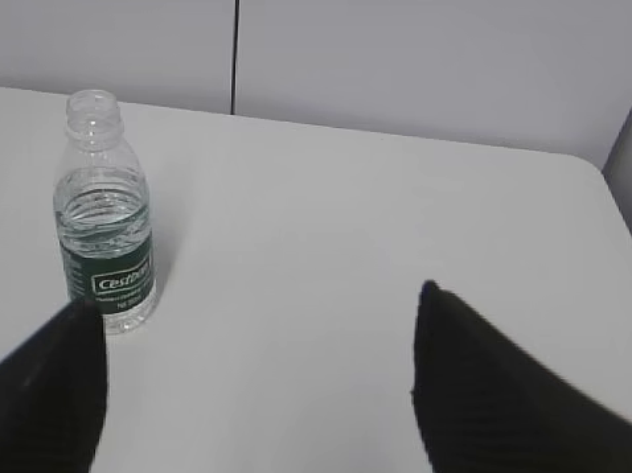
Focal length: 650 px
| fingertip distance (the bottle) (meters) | 0.30 |
